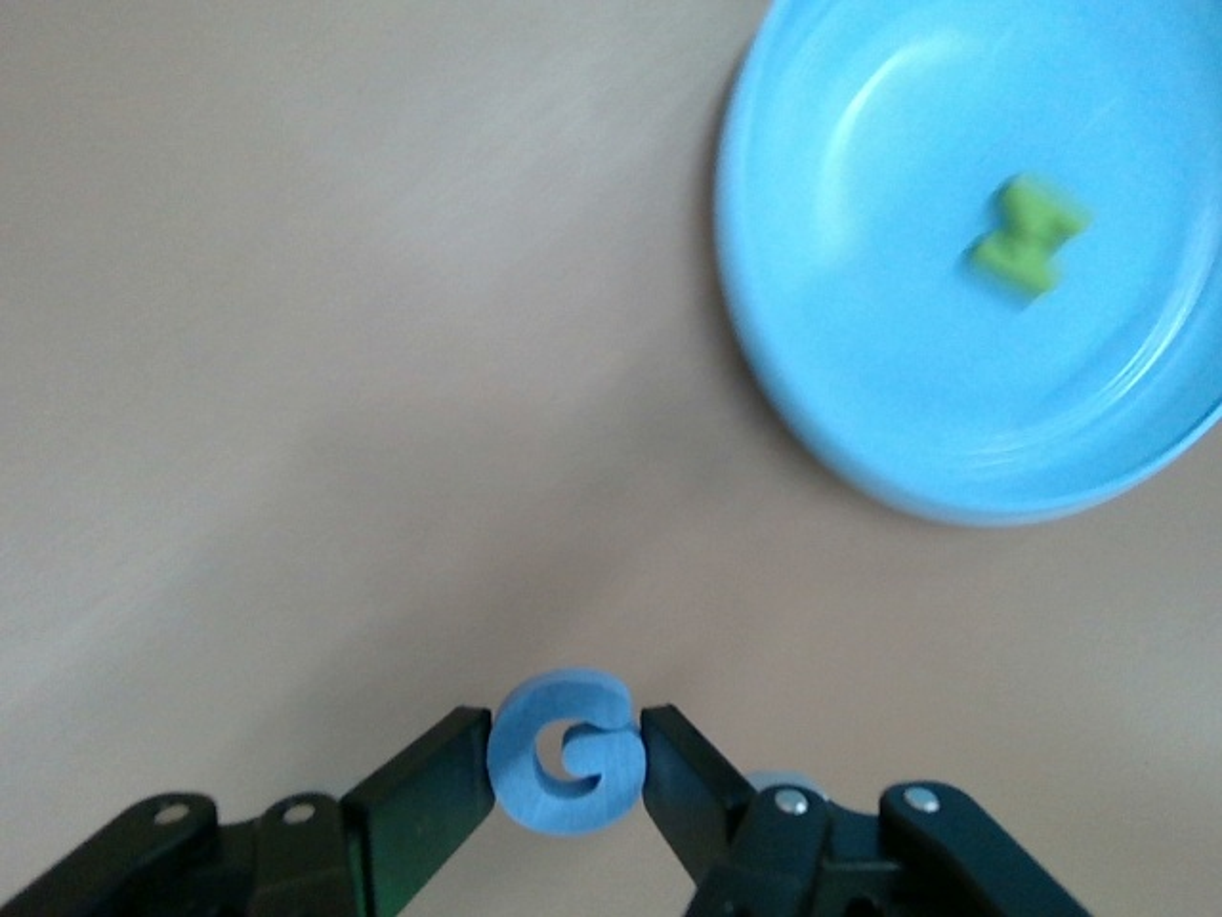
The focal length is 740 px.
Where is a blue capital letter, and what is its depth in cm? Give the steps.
Pixel: (568, 751)
Edge pixels: (545, 674), (584, 833)
Size in the image = √((584 - 545)² + (833 - 674)²) = 164 px
Real size ≈ 3.3 cm
Distance = focal length · real size / size in the image = 740 · 3.3 / 164 = 14.9 cm
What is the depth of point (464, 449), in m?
0.23
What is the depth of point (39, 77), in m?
0.20
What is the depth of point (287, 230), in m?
0.21
